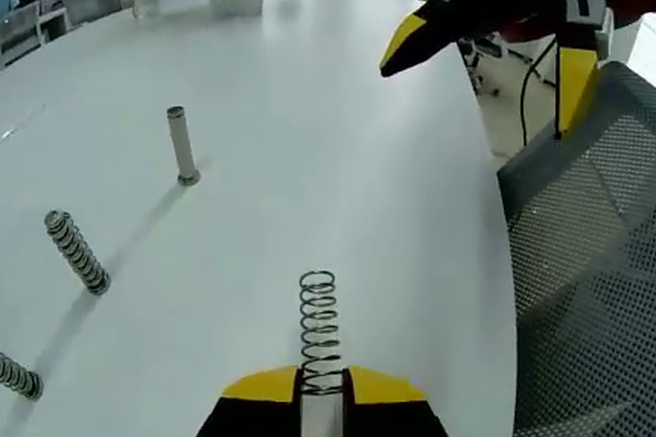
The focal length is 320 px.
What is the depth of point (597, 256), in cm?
18.7
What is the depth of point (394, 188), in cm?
23.9
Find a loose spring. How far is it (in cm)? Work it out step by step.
Position in the image: (320, 326)
Edge pixels: (299, 333), (337, 332)
Apparent span = √((337 - 299)² + (333 - 332)²) = 38 px
Actual span ≈ 1.9 cm
Depth = focal length · actual span / apparent span = 320 · 1.9 / 38 = 16.0 cm
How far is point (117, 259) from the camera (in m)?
0.168
